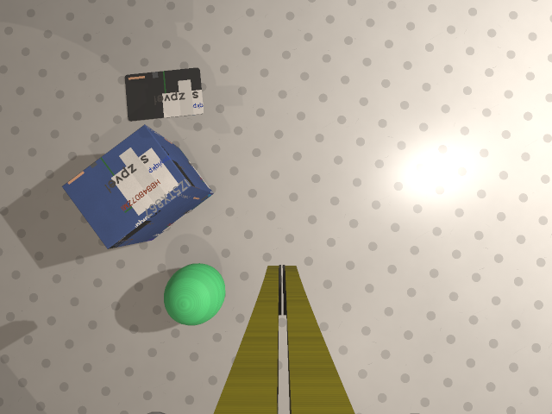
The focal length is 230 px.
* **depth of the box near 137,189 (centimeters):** 18.8
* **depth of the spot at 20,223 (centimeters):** 25.6
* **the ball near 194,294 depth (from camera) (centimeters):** 19.8
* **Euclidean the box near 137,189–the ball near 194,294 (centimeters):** 10.1
